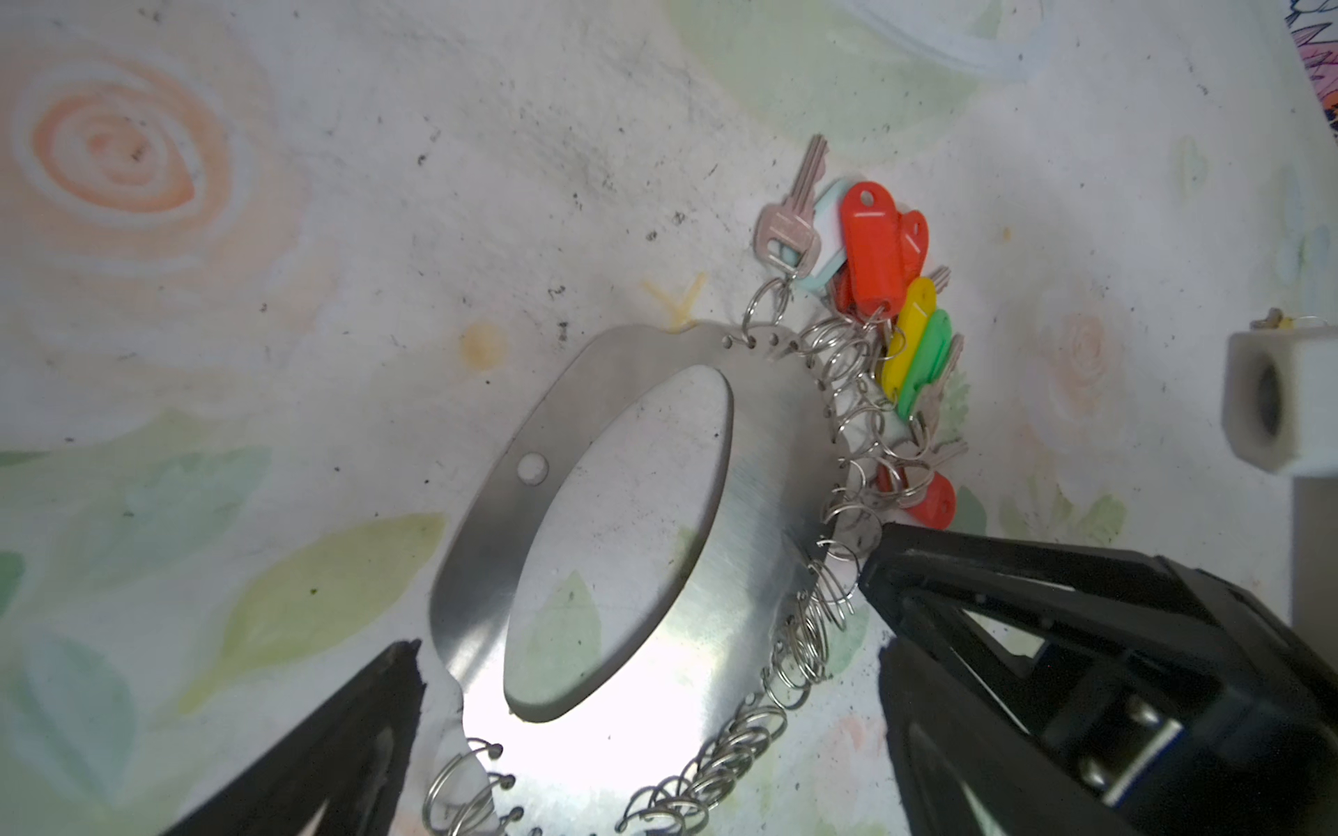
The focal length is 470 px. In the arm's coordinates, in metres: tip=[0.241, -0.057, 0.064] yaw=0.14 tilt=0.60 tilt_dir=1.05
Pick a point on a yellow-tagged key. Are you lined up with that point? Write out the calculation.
Yellow-tagged key: at (922, 300)
Going straight down, the gripper lands at: (578, 579)
Offset right in the picture ≈ 0.138 m
Offset up in the picture ≈ 0.089 m
Picture right, in the arm's axes = (cos(yaw), sin(yaw)) = (cos(0.14), sin(0.14)) = (0.990, 0.140)
Picture up, in the arm's axes = (-sin(yaw), cos(yaw)) = (-0.140, 0.990)
Move = offset right × picture right + offset up × picture up = 0.138 × (0.990, 0.140) + 0.089 × (-0.140, 0.990) = (0.124, 0.107) m
Goal = tip + move = (0.241, -0.057) + (0.124, 0.107) = (0.365, 0.050) m
Length of the move = √(0.124² + 0.107²) = 0.164 m
Lined up (within 0.02 m)? 0.164 ≥ 0.02, so no
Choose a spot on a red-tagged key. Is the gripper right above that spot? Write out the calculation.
Red-tagged key: at (885, 236)
Going straight down, the gripper lands at: (578, 579)
Offset right in the picture ≈ 0.114 m
Offset up in the picture ≈ 0.109 m
Picture right, in the arm's axes = (cos(yaw), sin(yaw)) = (cos(0.14), sin(0.14)) = (0.990, 0.140)
Picture up, in the arm's axes = (-sin(yaw), cos(yaw)) = (-0.140, 0.990)
Move = offset right × picture right + offset up × picture up = 0.114 × (0.990, 0.140) + 0.109 × (-0.140, 0.990) = (0.098, 0.124) m
Goal = tip + move = (0.241, -0.057) + (0.098, 0.124) = (0.339, 0.067) m
Length of the move = √(0.098² + 0.124²) = 0.158 m
Lined up (within 0.02 m)? 0.158 ≥ 0.02, so no
